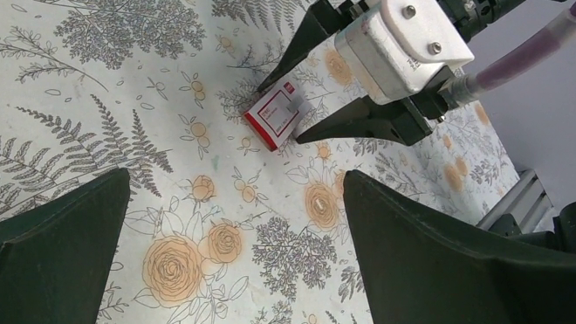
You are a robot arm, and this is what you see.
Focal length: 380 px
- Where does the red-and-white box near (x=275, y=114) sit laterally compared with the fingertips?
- Right 2.9 cm
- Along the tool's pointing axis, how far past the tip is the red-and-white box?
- About 12.9 cm
